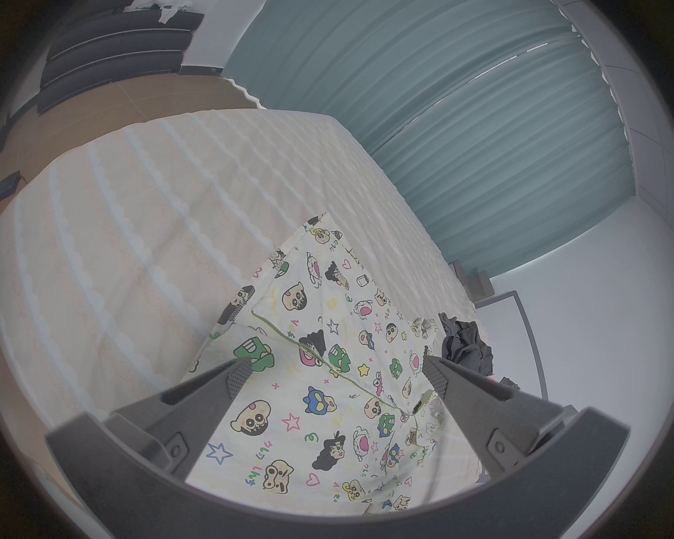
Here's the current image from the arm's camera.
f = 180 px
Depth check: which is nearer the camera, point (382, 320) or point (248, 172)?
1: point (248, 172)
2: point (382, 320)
1: point (248, 172)
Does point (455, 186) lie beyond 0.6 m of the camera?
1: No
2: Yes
2: Yes
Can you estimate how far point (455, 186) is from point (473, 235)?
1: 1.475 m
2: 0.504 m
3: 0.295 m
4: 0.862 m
2: 0.504 m
